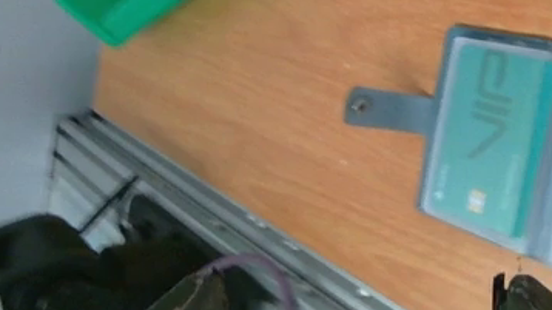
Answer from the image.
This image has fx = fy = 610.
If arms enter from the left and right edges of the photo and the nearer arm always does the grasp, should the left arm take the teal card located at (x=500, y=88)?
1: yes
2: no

2

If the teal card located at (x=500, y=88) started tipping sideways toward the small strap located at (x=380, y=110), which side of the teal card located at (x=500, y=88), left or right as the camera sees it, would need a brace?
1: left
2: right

1

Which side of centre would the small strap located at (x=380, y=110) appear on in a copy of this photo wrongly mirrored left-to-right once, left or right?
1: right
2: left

2

